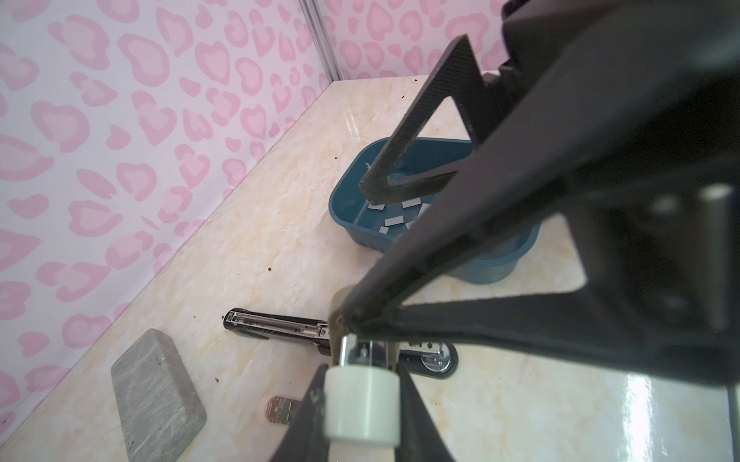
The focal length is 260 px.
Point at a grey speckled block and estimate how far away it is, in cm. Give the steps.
Location: (160, 408)
Opposite edges: (117, 404), (194, 388)
Size in the image = √((194 - 117)² + (404 - 388)²) = 79 px
Actual size ≈ 8.9 cm
Distance = focal length · actual size / size in the image = 260 · 8.9 / 79 = 29.3 cm
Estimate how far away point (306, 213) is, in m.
0.456
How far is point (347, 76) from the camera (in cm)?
78.2
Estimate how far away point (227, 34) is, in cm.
53.6
